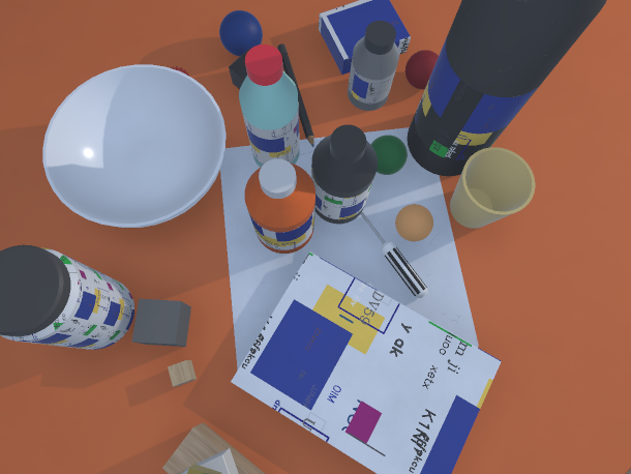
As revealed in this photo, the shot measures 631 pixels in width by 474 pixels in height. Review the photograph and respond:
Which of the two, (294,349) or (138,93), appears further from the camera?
(138,93)

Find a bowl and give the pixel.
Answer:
(134,146)

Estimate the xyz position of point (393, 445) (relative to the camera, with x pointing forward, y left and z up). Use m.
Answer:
(0.420, -0.070, -0.188)

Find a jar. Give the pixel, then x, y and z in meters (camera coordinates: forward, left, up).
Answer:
[55, 300], at (0.330, 0.184, -0.045)

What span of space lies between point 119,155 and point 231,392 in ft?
0.925

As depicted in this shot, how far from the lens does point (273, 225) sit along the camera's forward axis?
402 millimetres

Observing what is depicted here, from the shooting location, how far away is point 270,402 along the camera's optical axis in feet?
1.407

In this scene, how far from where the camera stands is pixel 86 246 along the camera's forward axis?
1.603 feet

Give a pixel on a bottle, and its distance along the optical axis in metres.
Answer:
[373,66], 0.468 metres

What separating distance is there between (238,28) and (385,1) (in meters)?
0.180

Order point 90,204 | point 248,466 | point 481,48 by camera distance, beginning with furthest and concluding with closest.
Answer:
1. point 90,204
2. point 248,466
3. point 481,48

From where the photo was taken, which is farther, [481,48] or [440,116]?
[440,116]

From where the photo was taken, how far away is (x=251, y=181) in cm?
40.6

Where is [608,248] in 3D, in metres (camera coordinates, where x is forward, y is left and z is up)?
(0.498, -0.316, -0.013)

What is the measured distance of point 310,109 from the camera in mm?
540

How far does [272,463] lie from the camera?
433 millimetres

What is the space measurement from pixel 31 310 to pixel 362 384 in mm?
279

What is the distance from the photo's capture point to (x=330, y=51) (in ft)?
1.834

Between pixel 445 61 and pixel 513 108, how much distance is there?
70 millimetres

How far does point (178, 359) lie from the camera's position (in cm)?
45.8
